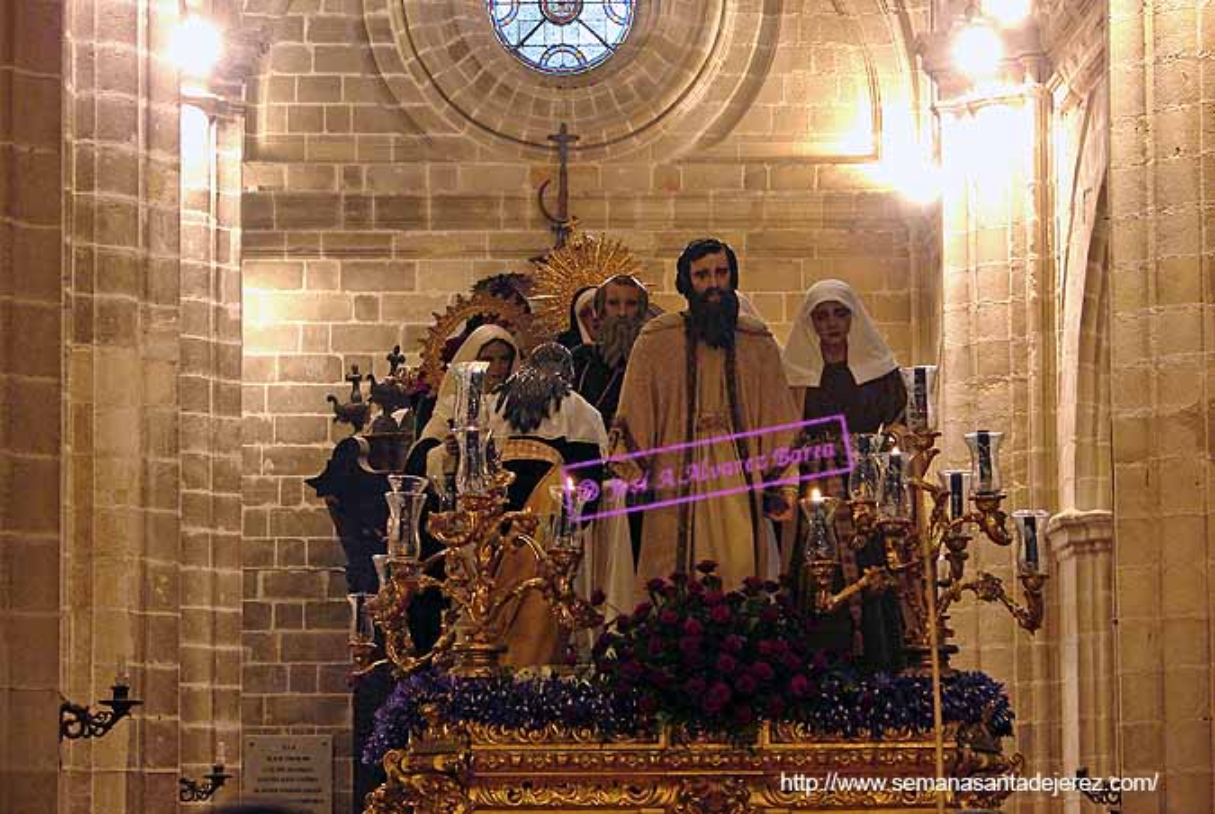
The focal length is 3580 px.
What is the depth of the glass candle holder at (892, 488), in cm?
1610.9
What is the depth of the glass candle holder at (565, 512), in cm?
1629.7
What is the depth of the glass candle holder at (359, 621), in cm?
1765.6
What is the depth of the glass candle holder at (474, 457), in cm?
1621.9
